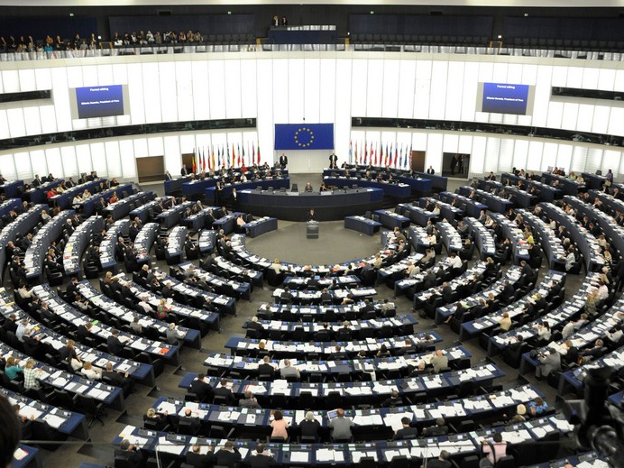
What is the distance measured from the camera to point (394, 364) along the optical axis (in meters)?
15.5

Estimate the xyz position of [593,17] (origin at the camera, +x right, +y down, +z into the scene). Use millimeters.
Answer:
(18883, -14501, 38484)

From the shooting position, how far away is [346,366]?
51.0 feet

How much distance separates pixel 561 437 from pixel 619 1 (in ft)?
103

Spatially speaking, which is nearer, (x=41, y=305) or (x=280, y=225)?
(x=41, y=305)

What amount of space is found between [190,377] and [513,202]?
21.7m

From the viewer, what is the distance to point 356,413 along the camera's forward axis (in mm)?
13371

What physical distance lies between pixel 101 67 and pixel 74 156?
19.0ft

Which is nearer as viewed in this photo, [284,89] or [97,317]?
[97,317]

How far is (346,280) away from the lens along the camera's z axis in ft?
71.7

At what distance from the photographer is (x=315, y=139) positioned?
39.7m

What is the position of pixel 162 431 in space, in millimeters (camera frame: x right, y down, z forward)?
(-3307, 4378, 12855)

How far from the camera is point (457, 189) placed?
33.1 metres

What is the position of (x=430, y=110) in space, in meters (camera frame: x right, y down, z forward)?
(7.94, -8.26, 38.56)

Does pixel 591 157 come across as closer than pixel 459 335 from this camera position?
No

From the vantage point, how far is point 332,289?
21.3 m

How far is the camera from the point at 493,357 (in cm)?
1739

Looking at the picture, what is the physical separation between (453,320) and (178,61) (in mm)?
26696

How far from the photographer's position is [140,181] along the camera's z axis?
3937 cm

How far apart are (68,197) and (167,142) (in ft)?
33.4

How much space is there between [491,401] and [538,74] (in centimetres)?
2768

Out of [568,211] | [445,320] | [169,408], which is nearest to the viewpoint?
[169,408]

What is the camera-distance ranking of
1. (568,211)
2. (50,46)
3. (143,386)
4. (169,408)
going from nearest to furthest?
(169,408)
(143,386)
(568,211)
(50,46)
